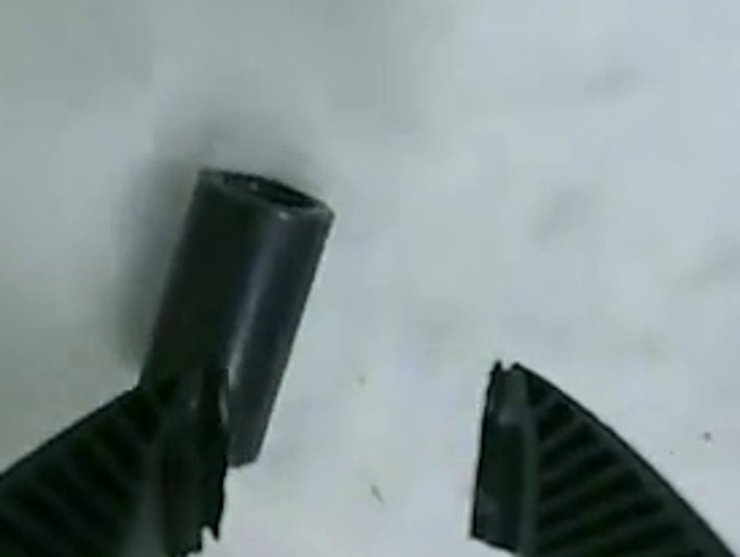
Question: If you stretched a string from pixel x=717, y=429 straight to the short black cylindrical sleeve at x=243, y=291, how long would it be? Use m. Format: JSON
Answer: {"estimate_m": 0.066}

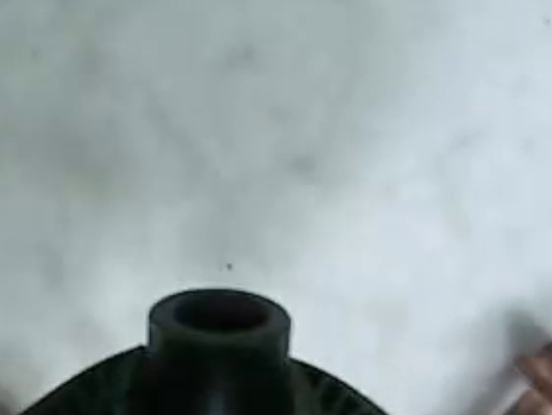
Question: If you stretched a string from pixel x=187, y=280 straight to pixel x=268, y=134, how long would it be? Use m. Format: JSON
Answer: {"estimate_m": 0.026}

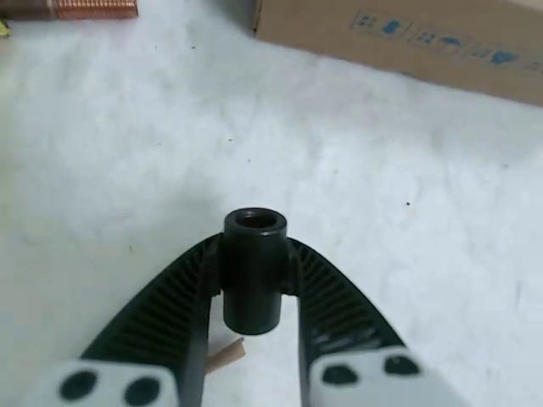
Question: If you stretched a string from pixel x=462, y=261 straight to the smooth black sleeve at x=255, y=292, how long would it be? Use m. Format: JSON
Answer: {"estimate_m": 0.089}

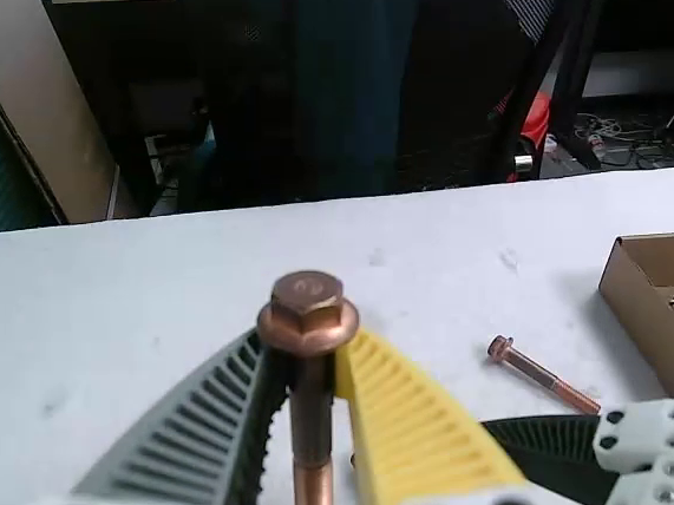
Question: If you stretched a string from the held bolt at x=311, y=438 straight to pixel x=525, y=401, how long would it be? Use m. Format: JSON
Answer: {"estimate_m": 0.240}

